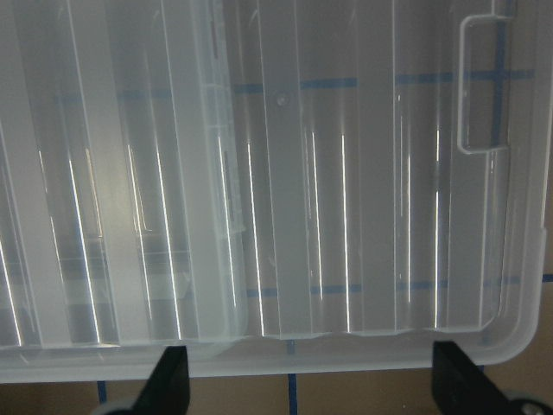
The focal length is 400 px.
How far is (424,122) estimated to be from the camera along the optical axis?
44.6 centimetres

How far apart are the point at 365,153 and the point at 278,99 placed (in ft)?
0.373

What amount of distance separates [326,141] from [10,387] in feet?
1.683

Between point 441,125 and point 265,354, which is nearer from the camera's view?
point 265,354

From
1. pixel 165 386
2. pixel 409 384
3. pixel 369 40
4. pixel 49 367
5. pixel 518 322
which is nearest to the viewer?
pixel 165 386

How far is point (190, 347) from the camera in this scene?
0.430 m

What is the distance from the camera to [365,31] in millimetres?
427

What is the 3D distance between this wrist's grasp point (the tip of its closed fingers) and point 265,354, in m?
0.170

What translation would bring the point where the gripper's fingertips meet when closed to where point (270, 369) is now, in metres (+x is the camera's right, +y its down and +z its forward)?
(-0.017, 0.067, 0.149)

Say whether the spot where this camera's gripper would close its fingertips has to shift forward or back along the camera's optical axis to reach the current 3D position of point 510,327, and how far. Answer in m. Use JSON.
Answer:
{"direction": "forward", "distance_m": 0.128}

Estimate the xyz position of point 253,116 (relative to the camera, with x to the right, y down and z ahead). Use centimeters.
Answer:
(-2.7, -10.1, 44.5)

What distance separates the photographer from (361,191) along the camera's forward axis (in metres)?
0.463

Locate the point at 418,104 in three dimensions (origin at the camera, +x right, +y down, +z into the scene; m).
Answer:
(0.154, -0.114, 0.442)

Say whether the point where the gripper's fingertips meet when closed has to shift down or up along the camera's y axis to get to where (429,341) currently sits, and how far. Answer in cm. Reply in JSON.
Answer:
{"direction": "down", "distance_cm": 4.3}

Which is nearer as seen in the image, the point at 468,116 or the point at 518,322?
the point at 518,322

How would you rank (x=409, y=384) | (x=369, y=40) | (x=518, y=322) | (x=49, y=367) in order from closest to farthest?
1. (x=518, y=322)
2. (x=49, y=367)
3. (x=369, y=40)
4. (x=409, y=384)

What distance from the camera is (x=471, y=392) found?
116 mm

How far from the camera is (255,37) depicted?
16.86 inches

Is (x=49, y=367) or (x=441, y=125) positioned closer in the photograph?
(x=49, y=367)

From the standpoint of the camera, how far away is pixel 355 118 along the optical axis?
1.462ft

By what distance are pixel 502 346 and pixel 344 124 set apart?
0.868 feet

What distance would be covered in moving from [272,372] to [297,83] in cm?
29.3

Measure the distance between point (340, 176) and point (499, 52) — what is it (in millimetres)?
214

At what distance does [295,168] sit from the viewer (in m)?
0.457

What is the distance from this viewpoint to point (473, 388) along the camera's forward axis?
0.376 ft

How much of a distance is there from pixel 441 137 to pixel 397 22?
0.133 meters

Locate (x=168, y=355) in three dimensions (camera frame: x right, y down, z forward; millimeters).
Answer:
(-37, 50, 137)
